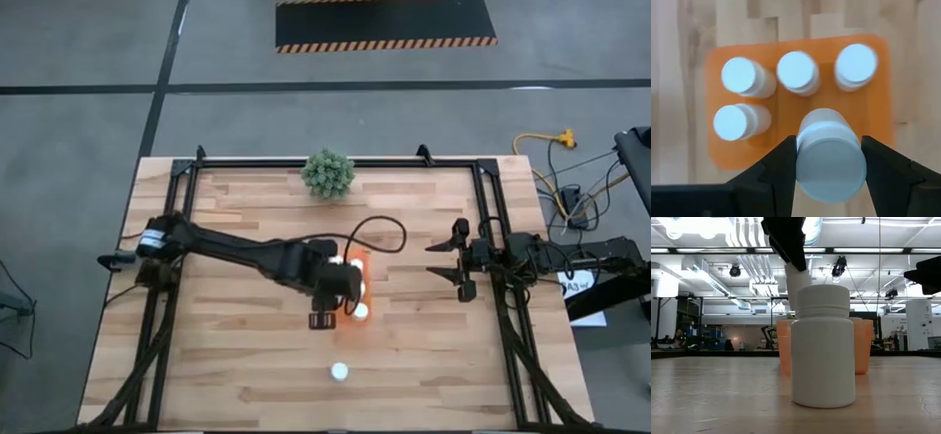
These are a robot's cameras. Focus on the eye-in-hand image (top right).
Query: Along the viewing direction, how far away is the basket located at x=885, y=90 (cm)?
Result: Somewhere near 25.5 centimetres.
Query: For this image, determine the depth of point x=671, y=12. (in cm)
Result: Roughly 31.5 centimetres from the viewpoint.
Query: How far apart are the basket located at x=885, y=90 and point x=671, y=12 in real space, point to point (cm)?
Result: About 34.1 centimetres, straight-line.
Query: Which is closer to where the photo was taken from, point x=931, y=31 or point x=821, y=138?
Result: Point x=821, y=138, it seems.
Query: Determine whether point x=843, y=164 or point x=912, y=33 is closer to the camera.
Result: Point x=843, y=164 is nearer.
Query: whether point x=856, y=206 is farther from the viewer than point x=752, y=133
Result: yep
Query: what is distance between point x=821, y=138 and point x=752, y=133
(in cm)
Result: roughly 13.3 centimetres
